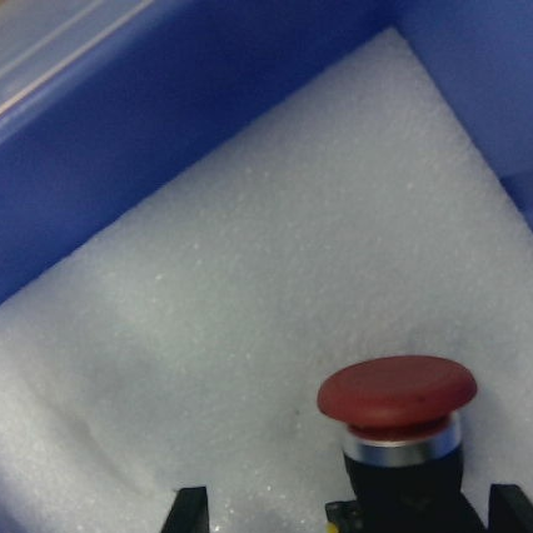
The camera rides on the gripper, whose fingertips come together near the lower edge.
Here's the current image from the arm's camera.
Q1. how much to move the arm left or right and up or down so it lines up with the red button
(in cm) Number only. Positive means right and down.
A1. (+0.8, -4.0)

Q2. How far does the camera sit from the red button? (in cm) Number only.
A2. 13.1

